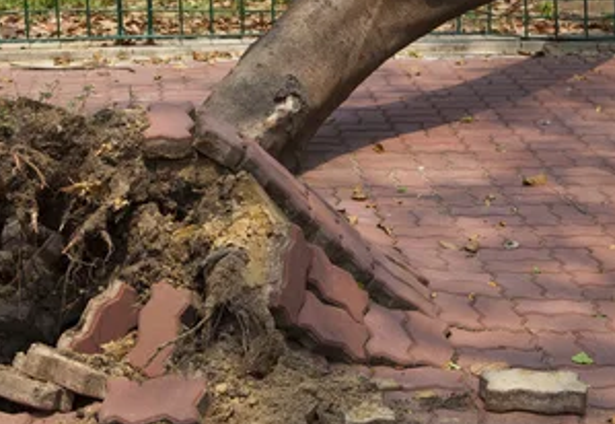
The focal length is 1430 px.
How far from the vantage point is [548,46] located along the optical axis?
10951mm

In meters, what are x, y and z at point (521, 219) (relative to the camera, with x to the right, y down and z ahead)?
(1.07, 0.04, 7.29)

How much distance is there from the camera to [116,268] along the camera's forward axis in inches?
218

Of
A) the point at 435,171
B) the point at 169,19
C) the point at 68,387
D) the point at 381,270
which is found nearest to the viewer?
the point at 68,387

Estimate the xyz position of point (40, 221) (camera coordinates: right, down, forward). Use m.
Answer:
(-1.06, 0.04, 5.63)

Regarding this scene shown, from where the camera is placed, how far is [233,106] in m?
7.61

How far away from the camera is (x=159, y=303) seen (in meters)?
5.18

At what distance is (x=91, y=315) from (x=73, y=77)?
5.19 m

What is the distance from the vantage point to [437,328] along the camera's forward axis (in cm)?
572

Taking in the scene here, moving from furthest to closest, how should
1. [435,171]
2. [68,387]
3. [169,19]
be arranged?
[169,19] → [435,171] → [68,387]

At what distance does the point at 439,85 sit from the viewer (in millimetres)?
10077

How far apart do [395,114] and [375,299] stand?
145 inches

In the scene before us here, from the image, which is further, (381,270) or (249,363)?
(381,270)

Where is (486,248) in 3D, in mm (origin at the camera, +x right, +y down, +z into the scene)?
(842, 172, 6846)

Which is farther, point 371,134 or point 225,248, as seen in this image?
point 371,134

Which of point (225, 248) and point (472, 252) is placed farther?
point (472, 252)

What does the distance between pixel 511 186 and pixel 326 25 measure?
137 cm

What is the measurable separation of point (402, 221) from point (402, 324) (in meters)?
1.62

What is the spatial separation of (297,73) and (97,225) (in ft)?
8.60

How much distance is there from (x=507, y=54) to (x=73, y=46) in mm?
3248

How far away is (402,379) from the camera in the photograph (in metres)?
5.27

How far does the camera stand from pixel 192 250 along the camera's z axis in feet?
17.8

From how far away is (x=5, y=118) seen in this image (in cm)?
585
